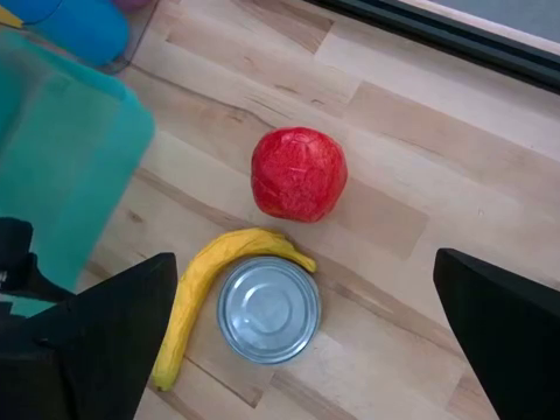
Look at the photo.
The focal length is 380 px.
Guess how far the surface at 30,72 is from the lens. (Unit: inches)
17.1 inches
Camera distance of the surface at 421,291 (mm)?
314 millimetres
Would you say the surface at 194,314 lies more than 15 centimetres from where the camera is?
yes
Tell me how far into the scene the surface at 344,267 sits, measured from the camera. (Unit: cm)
33.1 centimetres
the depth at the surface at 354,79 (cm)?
35.8 centimetres
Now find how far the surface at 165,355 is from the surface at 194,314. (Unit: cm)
4.1 centimetres
